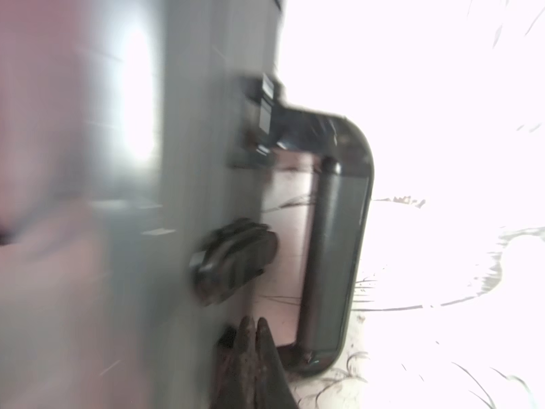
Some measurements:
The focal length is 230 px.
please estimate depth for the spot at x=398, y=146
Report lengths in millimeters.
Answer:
120
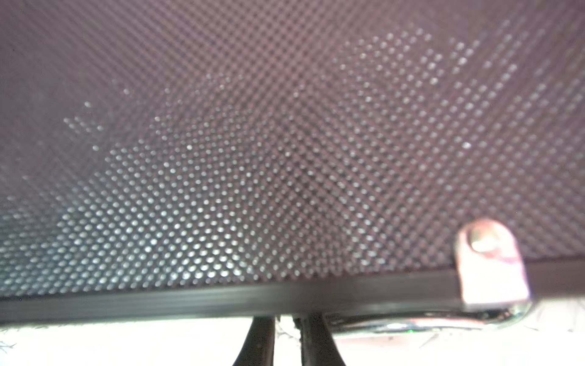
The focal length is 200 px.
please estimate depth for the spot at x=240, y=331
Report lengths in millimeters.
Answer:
108
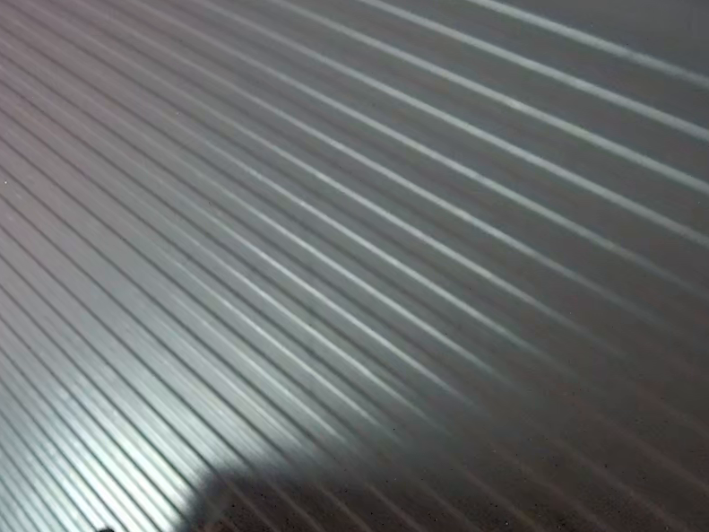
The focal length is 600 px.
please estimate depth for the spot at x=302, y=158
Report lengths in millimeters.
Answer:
99
